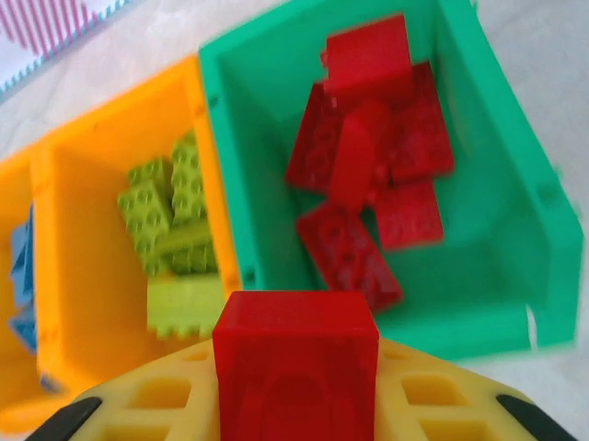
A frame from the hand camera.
Query: Checking: how far is point (x=255, y=378) from my camera right now? I need it in cm.
Result: Roughly 6.6cm.
Query: The green bin at (x=502, y=231) — depth? I need it in cm.
Result: Roughly 16.9cm.
Query: Give me the direct distance from the green bin at (x=502, y=231) to point (x=544, y=377). I need it in cm.
Result: Roughly 7.5cm.
Query: Guess how far point (x=451, y=336) is from the lens. I need it in cm.
Result: Roughly 15.4cm.
Query: Report the depth value at point (x=51, y=247). I need it in cm.
Result: Roughly 20.4cm.
Query: Point (x=460, y=42) or point (x=588, y=220): which one is farther away from the camera?
Result: Point (x=588, y=220).
Query: What's the range from the camera to point (x=253, y=343)? I need it in cm.
Result: Roughly 6.4cm.
Query: what depth is point (x=544, y=377) at
I need it in cm.
Result: Roughly 17.3cm.
